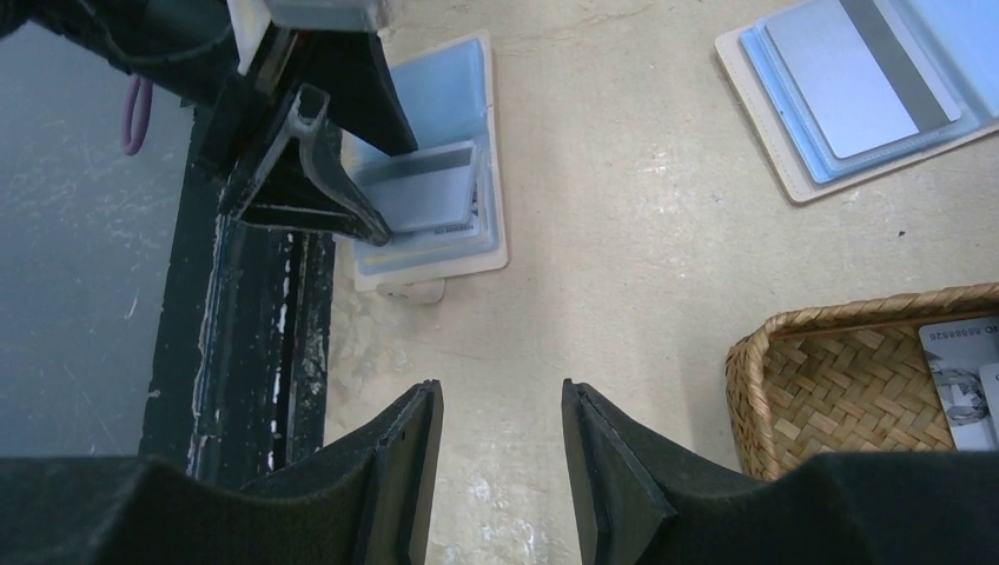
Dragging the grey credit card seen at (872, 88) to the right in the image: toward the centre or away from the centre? away from the centre
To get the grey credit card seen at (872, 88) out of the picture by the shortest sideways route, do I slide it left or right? right
